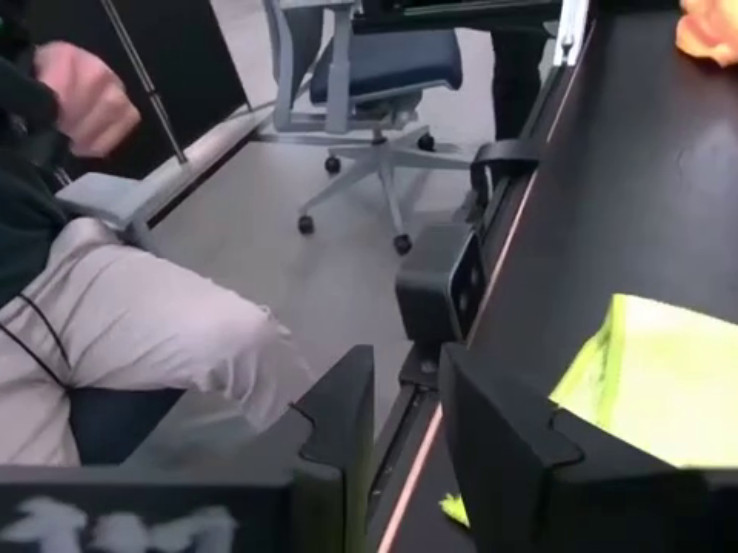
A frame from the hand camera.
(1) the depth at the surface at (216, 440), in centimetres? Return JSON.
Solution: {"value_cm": 106.3}
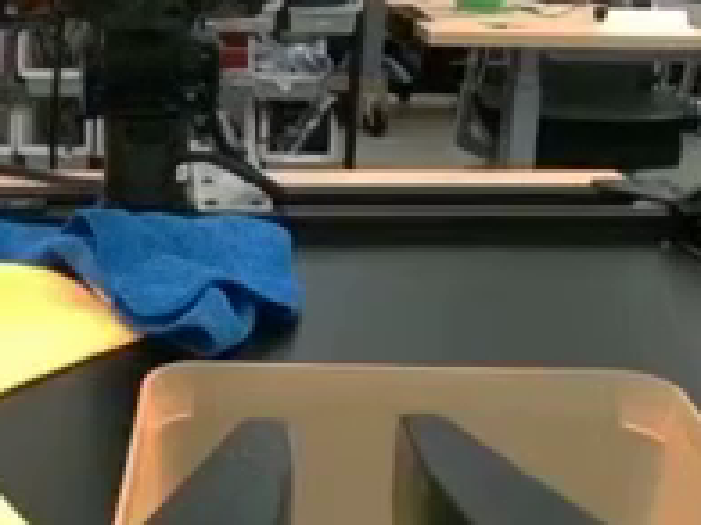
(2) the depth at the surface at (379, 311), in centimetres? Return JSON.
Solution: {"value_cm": 64.2}
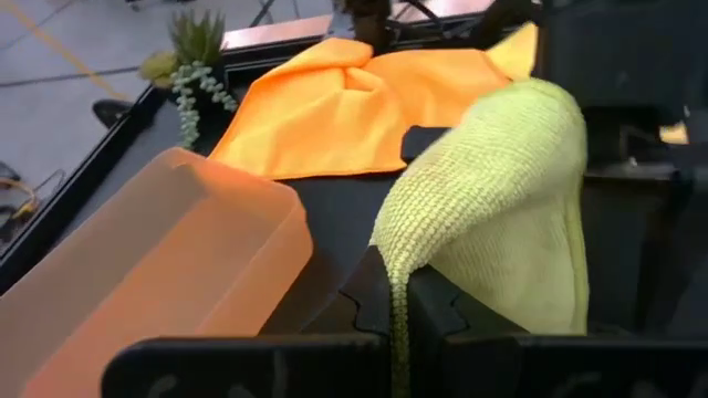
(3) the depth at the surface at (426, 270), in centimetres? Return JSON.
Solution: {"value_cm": 8.7}
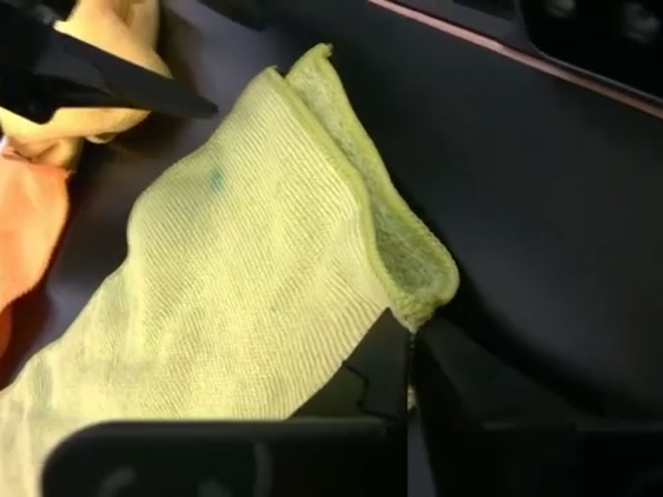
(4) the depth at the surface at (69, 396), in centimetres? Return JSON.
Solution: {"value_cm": 22.3}
